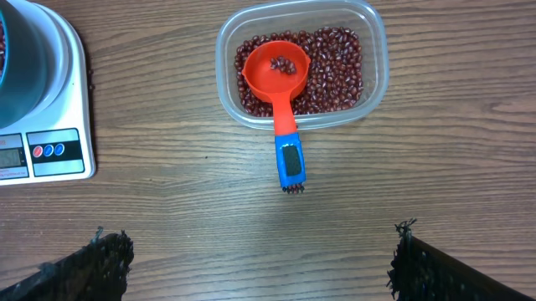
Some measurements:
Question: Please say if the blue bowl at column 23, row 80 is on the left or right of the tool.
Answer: Left!

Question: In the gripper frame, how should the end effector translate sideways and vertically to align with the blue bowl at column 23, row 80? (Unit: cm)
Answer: Go 23.9 cm left and 2.3 cm up.

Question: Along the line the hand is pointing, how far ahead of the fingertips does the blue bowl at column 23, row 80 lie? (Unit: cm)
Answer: Close to 19.5 cm.

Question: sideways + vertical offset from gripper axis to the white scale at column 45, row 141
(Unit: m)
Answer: Shift 0.269 m left and 0.057 m down.

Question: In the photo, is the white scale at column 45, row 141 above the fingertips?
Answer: Yes.

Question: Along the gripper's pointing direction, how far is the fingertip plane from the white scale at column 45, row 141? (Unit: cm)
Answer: Still 22.8 cm.

